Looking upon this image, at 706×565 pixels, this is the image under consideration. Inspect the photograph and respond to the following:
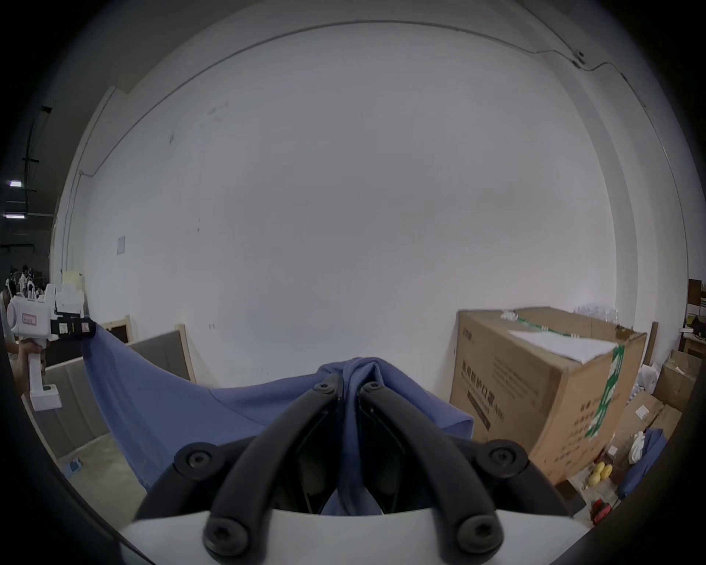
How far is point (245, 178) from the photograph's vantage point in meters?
0.92

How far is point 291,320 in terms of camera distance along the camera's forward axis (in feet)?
3.06

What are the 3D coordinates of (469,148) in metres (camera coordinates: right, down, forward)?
(0.566, -0.656, 0.783)

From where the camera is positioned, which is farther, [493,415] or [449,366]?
[449,366]

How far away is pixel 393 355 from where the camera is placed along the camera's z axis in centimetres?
88.9

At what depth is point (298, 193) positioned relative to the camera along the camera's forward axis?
895mm

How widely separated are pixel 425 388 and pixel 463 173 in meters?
1.03

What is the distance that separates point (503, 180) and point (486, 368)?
2.856 feet

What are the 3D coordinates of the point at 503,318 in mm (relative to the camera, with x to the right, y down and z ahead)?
(547, 130, 631)

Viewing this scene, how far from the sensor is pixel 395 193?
2.777ft

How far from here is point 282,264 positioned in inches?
36.29

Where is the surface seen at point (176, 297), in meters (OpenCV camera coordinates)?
(-1.126, 0.091, 1.020)

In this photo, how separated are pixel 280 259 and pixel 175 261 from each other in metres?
0.80

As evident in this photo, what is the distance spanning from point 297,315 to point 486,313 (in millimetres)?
824

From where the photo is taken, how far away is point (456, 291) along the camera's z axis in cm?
84.1

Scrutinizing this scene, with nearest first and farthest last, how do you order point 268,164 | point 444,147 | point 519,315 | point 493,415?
point 493,415
point 519,315
point 444,147
point 268,164

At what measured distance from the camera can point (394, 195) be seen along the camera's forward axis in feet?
2.78

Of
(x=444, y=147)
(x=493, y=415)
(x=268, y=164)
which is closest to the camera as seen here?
(x=493, y=415)

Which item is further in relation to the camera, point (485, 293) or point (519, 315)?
point (485, 293)

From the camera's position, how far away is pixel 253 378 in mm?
979

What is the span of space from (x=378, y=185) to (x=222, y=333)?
1095mm

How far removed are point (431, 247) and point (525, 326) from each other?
19.38 inches

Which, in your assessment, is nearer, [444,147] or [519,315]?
[519,315]
